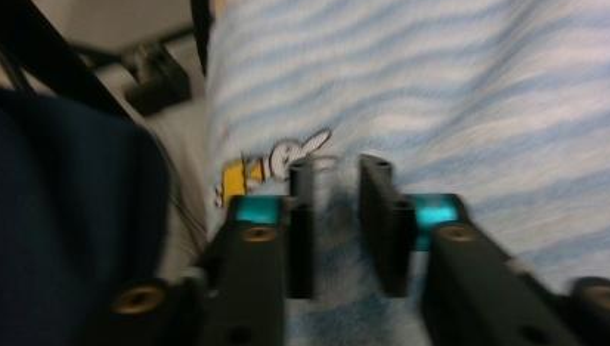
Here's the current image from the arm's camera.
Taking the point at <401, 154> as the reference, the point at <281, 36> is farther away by 6 centimeters.
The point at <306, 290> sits 9 centimeters from the camera.
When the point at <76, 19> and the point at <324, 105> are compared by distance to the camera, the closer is the point at <324, 105>.
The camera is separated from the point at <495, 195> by 13 centimeters.
